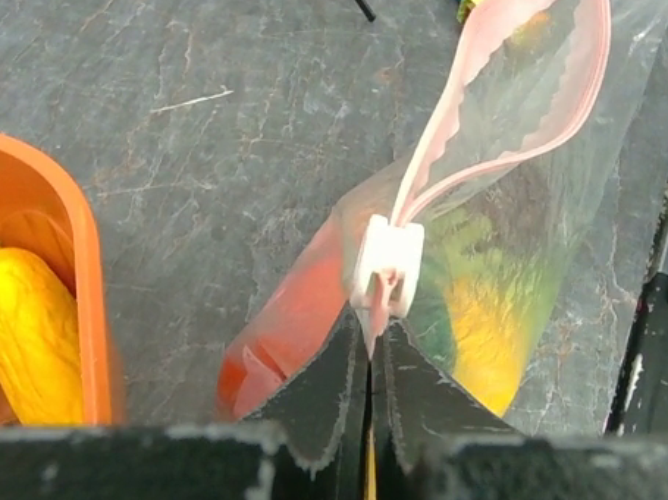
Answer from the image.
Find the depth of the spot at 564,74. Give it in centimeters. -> 15.7 centimeters
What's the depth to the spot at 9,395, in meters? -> 0.335 meters
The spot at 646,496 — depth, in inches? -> 1.2 inches
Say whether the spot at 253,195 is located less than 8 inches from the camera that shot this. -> no
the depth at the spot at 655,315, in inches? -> 17.9 inches
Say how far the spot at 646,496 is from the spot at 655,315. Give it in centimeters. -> 48.0 centimeters
